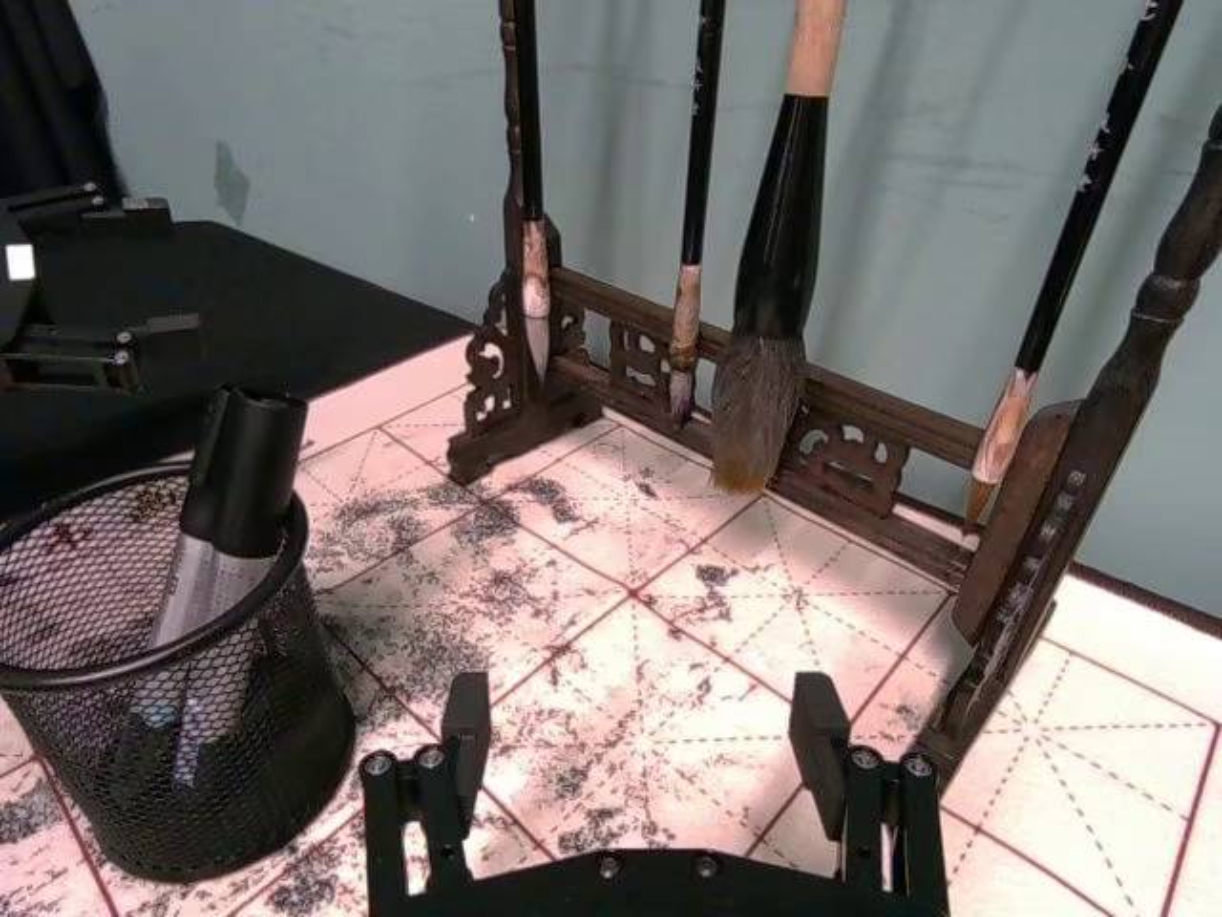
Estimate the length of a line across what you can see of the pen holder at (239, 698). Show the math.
Actual size ≈ 12.6 cm
Edges: (123, 478), (217, 876)
Size in the image = sqrt((217 - 123)^2 + (876 - 478)^2) = 409 px
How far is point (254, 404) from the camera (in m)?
0.198
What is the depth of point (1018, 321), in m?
0.329
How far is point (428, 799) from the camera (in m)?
0.129
